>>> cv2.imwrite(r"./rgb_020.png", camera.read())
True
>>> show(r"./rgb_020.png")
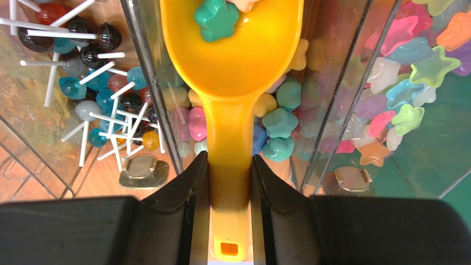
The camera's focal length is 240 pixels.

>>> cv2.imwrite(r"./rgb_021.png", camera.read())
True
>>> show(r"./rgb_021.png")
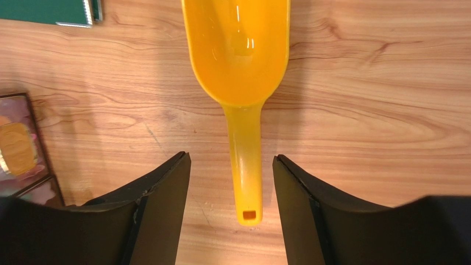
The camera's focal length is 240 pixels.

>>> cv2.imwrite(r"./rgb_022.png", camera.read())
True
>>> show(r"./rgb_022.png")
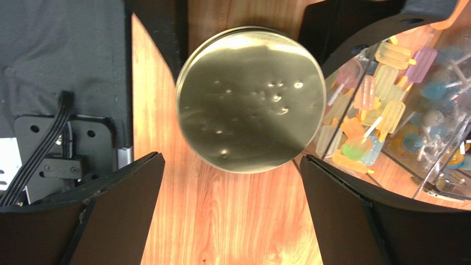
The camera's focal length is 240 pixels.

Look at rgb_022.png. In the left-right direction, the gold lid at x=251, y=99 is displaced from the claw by 1.1 cm to the right.
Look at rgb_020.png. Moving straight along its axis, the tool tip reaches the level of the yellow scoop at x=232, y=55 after 1.1 cm.
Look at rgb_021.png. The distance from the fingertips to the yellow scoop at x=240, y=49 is 7.2 cm.
